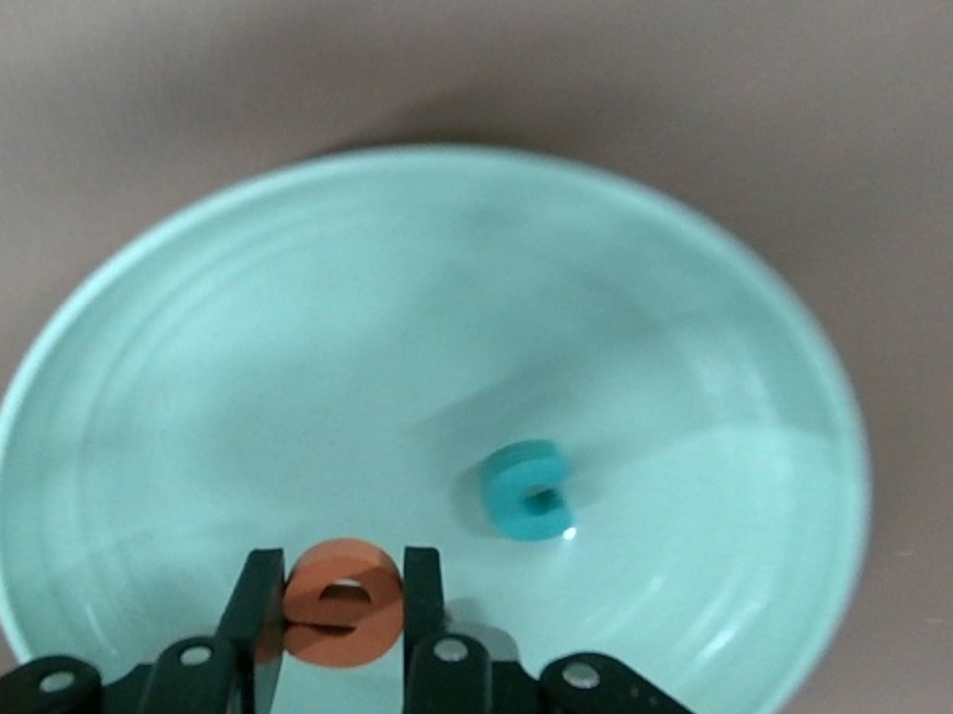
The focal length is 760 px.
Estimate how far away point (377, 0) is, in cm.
14.9
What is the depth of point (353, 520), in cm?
18.8
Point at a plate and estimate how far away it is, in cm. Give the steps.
Pixel: (297, 369)
Edge pixels: (9, 385), (866, 468)
Span in pixels = sqrt((866 - 9)^2 + (468 - 385)^2) = 861 px
Real span: about 18.0 cm
Depth = focal length * real span / span in pixels = 760 * 18.0 / 861 = 15.9 cm
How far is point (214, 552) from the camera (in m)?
0.190
